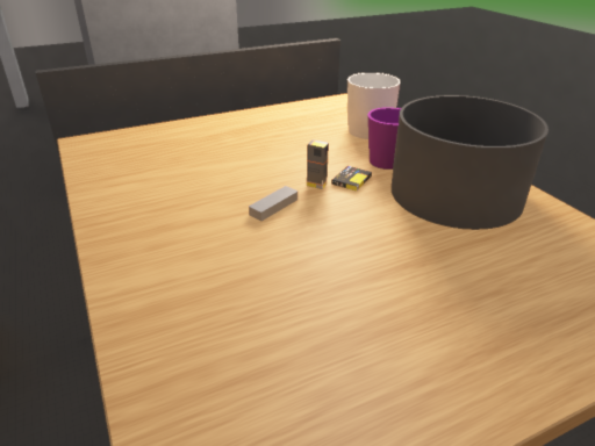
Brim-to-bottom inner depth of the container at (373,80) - 10.4 centimeters
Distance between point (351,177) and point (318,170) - 6.8 centimeters
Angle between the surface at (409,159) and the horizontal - 90 degrees
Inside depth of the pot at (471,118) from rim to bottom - 12.9 centimeters
